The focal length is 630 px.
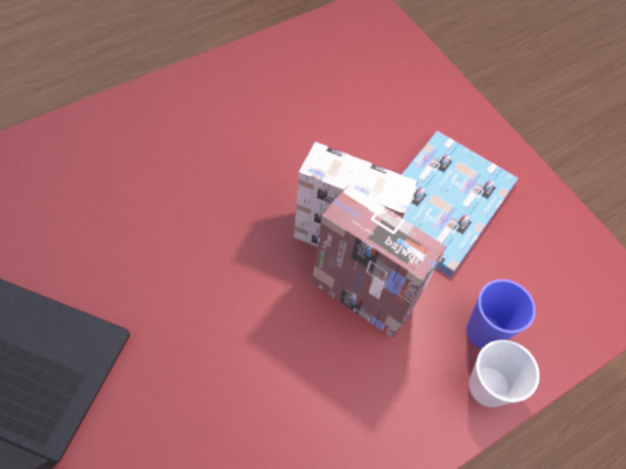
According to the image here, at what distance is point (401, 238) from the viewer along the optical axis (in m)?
0.854

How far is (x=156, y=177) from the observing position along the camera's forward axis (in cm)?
114.3

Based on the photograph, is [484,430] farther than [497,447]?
No

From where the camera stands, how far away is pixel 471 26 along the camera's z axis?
234.4 cm

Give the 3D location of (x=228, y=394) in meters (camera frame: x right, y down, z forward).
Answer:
(-0.129, 0.244, 0.961)

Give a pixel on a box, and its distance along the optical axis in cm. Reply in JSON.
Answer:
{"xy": [454, 196], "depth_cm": 113.1}

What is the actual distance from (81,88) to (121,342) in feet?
4.486

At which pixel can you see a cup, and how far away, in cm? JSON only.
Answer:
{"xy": [504, 374], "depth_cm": 99.5}

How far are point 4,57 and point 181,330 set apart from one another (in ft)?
5.211

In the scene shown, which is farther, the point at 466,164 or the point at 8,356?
the point at 466,164

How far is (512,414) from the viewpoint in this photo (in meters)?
0.974

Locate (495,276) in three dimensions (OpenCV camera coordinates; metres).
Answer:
(0.316, 0.072, 1.089)

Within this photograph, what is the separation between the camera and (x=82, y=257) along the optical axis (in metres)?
1.056

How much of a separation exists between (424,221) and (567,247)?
0.267 metres

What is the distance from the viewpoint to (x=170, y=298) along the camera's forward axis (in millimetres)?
1031

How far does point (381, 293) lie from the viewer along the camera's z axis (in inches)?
36.52

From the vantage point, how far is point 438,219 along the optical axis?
1106mm

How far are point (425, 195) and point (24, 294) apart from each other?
2.276 feet

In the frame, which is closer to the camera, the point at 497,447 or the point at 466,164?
the point at 466,164
